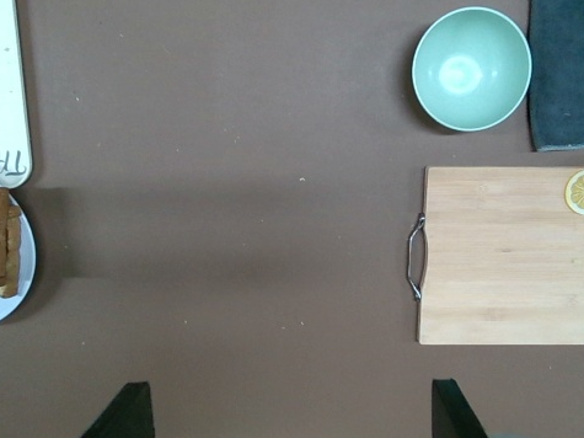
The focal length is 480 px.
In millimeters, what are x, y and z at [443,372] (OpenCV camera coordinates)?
(208, 210, 640)

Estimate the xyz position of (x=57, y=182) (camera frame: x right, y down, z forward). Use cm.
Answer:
(-29.7, -4.6, 62.1)

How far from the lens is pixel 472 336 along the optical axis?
61.9 centimetres

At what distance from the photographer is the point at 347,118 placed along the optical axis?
0.581 meters

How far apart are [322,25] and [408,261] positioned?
312 millimetres

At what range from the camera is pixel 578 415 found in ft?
2.101

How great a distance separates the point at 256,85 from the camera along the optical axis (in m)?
0.580

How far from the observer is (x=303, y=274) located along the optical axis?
0.626 m

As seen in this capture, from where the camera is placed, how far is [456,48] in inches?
21.34

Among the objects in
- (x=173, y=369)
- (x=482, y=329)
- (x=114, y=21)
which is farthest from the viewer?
(x=173, y=369)

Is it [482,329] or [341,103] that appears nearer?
[341,103]

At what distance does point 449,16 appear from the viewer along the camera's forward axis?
0.506 m

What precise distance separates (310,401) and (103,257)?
340 millimetres

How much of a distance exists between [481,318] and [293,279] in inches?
9.98

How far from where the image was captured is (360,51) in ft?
1.852

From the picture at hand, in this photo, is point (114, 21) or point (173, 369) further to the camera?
point (173, 369)

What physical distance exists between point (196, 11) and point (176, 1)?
0.083 feet

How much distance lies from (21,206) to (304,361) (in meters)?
0.420

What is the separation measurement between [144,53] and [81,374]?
1.439ft

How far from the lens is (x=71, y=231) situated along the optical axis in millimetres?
634

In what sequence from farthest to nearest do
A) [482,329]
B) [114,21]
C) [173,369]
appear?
[173,369]
[482,329]
[114,21]

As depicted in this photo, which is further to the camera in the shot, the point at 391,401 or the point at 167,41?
the point at 391,401

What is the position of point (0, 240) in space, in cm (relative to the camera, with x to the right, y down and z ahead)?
(-33.8, 2.5, 57.4)
